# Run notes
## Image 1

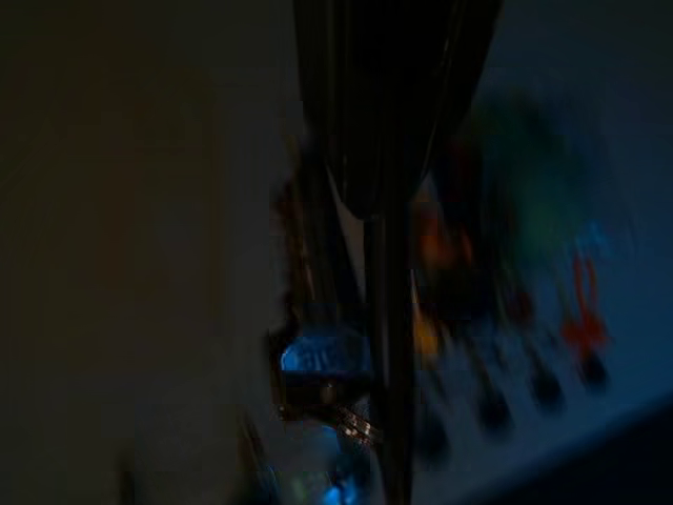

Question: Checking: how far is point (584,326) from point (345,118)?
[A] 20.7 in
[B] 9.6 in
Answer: B

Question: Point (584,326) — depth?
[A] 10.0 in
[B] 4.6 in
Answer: A

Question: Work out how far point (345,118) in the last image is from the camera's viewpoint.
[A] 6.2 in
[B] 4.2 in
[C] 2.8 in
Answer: C

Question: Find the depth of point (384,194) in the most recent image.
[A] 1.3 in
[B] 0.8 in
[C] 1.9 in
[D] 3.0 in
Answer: D

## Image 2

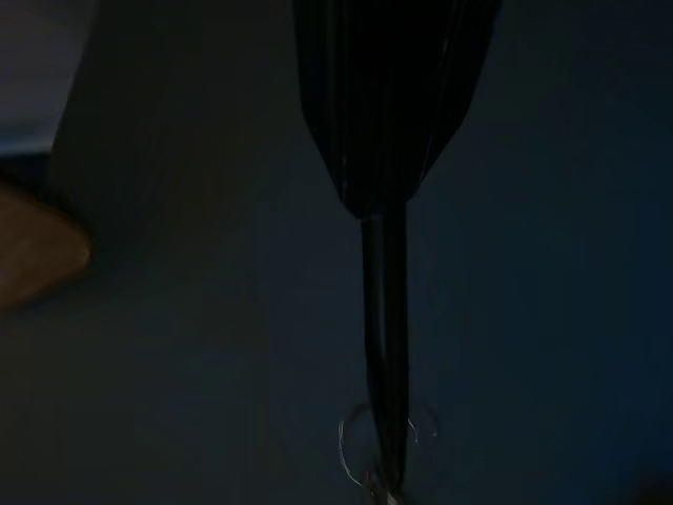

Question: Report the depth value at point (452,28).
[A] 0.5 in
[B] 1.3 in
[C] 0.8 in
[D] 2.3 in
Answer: D

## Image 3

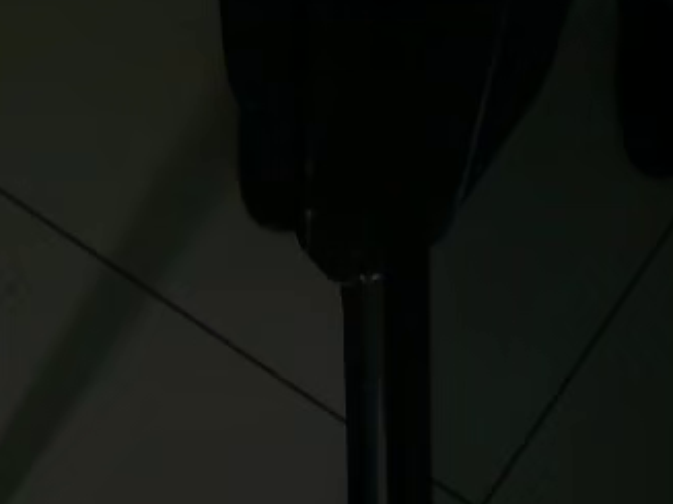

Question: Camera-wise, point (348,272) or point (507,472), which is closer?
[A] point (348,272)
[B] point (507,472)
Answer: A

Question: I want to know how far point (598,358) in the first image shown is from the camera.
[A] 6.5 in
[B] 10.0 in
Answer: B

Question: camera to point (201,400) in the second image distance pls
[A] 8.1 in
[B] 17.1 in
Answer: A

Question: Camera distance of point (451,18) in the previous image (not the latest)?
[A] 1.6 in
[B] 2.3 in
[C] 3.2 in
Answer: B

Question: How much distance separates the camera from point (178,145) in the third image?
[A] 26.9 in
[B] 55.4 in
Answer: A

